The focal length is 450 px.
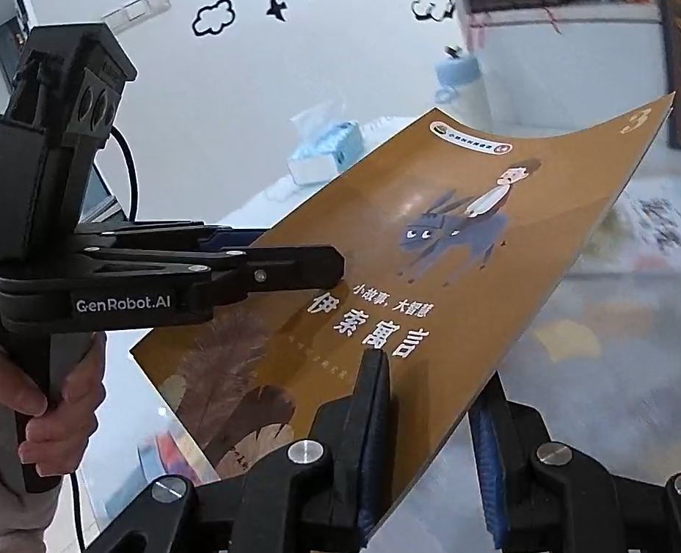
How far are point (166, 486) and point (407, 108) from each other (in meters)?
2.24

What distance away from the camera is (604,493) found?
6.1cm

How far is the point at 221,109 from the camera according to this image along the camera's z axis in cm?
158.5

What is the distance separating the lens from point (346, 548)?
0.07 meters

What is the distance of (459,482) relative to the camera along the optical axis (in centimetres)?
26.6

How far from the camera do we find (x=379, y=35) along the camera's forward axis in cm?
188.3

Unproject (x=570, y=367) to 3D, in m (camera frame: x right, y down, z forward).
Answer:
(0.166, 0.069, 0.297)

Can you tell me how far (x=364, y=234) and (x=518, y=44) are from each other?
1.808 feet

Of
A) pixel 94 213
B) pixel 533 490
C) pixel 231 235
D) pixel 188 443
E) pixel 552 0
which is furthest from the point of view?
pixel 94 213

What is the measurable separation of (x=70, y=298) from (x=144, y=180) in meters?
1.56

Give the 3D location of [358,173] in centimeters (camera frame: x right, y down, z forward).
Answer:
(0.9, -5.5, 24.0)

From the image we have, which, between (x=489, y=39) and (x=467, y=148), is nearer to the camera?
(x=467, y=148)

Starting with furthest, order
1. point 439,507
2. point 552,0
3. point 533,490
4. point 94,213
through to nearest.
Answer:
point 94,213
point 552,0
point 439,507
point 533,490

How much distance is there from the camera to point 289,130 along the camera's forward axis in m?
1.77

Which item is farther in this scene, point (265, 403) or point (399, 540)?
point (399, 540)

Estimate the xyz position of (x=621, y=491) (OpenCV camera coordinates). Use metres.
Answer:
(0.050, 0.041, 0.065)

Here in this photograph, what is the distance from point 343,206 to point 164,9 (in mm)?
1562

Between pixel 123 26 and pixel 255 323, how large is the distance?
1561 millimetres

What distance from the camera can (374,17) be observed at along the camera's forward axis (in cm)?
183.8

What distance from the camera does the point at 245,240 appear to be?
225 millimetres

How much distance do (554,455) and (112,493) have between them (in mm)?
430

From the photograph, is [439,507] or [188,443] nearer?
[439,507]

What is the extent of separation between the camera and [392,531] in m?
0.26
